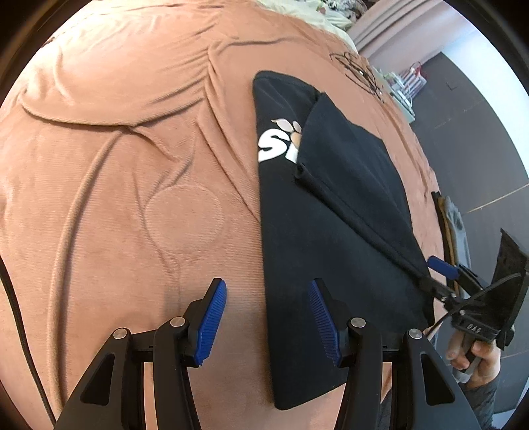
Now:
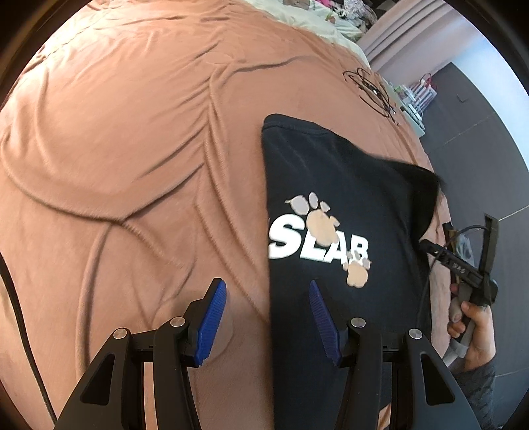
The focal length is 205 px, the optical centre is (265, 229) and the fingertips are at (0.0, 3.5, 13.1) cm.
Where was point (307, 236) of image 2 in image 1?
[290, 146]
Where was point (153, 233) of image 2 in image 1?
[158, 137]
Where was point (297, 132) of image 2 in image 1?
[282, 82]
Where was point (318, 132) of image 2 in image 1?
[301, 84]
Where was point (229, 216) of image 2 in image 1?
[224, 130]
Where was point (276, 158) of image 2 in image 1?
[265, 98]
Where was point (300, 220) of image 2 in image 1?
[285, 134]
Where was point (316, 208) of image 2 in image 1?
[300, 131]
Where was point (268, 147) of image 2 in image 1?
[258, 91]
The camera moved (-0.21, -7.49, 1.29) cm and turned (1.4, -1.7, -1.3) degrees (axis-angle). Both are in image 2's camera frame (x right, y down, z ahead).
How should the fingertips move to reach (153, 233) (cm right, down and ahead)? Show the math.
Same point in image 1: (158, 137)
Lens distortion: too large to triangulate
Depth ≈ 12.7 cm
Right of the camera ≈ -7.7 cm
Down from the camera ≈ 0.3 cm
From the fingertips = (right, down, depth) - fingertips = (-7.7, 0.3, 12.7) - (0.0, 3.5, 13.1) = (-7.7, -3.2, -0.4) cm
Would the fingertips close on that exact spot? no
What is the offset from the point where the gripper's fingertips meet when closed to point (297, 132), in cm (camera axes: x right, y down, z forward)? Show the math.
Same point in image 1: (282, 82)
Lens distortion: too large to triangulate
Depth ≈ 19.7 cm
Right of the camera ≈ 3.4 cm
Down from the camera ≈ -10.2 cm
From the fingertips = (right, down, depth) - fingertips = (3.4, -10.2, 19.7) - (0.0, 3.5, 13.1) = (3.4, -13.7, 6.6) cm
Would the fingertips close on that exact spot? no
